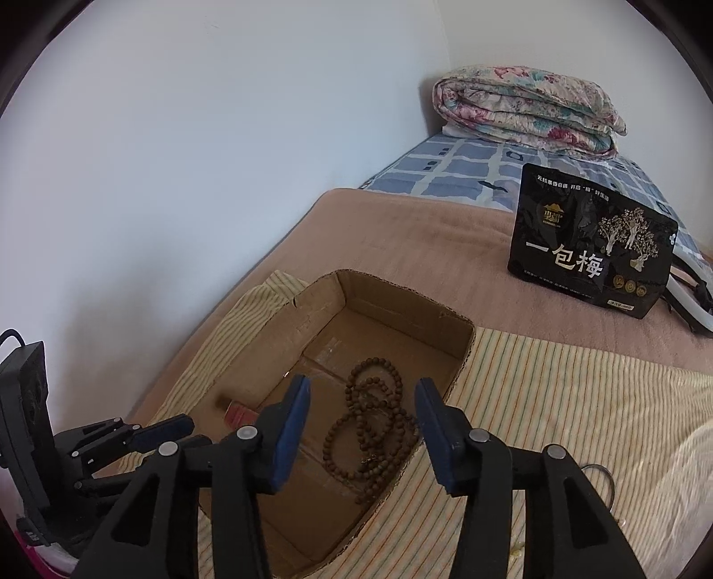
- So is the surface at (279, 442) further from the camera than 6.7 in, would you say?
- no
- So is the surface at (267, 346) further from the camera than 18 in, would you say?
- no
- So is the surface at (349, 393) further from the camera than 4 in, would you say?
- yes
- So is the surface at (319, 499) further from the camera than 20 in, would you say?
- no
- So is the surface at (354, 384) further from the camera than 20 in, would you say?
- no
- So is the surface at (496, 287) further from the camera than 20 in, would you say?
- no
